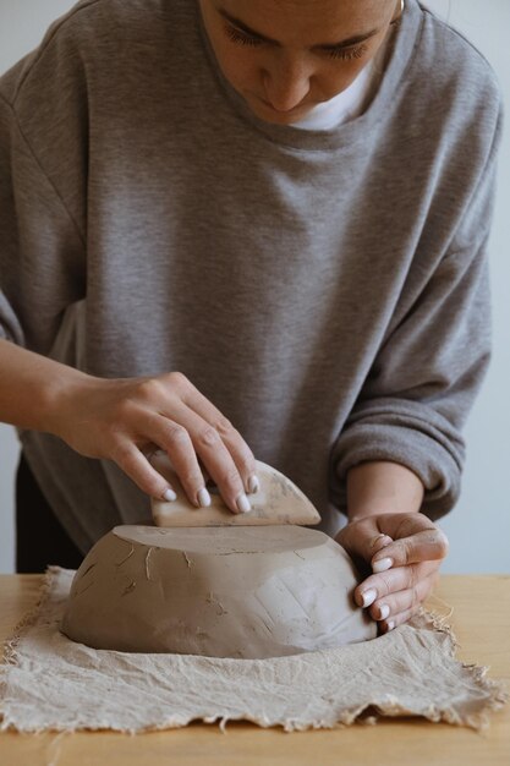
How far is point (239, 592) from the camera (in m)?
0.98
